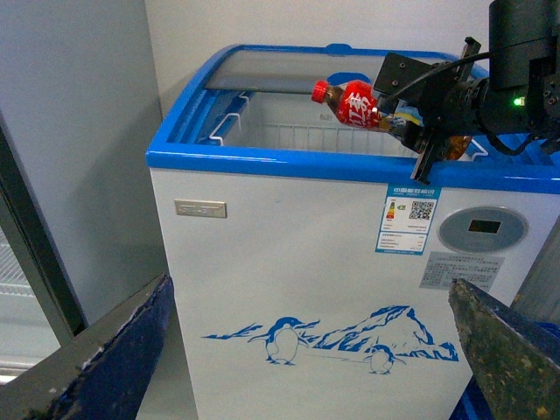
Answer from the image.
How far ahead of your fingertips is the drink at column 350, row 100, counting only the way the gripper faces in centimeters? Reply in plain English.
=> The remaining forward travel before the fingers are even with the drink at column 350, row 100 is 30.5 centimeters.
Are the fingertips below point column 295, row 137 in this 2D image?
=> Yes.
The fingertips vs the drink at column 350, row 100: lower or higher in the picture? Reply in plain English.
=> The fingertips are lower in the picture.
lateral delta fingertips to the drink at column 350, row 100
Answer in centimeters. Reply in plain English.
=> The TCP must translate sideways to align with the drink at column 350, row 100, by 6.7 centimeters right.
